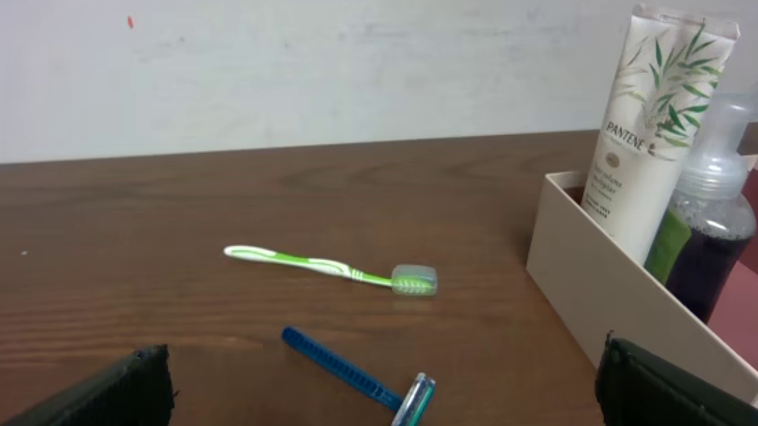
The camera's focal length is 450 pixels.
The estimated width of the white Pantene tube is 5.2 centimeters.
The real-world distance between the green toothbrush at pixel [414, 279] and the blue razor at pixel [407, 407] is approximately 11.4 centimeters.
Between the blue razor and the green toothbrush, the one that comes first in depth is the blue razor.
